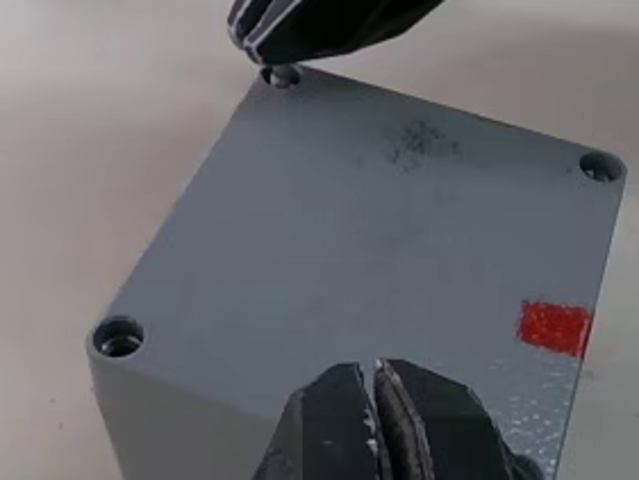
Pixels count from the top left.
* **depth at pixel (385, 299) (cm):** 14.0
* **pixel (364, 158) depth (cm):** 16.0
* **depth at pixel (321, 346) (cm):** 13.3
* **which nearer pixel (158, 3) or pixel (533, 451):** pixel (533, 451)
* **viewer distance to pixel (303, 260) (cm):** 14.4
